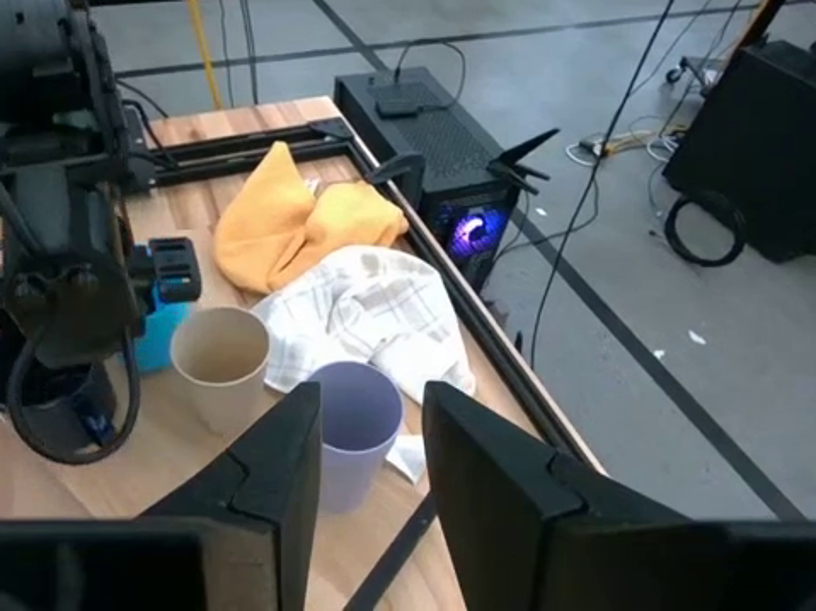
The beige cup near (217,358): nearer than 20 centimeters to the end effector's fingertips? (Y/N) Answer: N
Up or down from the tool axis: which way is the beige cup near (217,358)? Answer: down
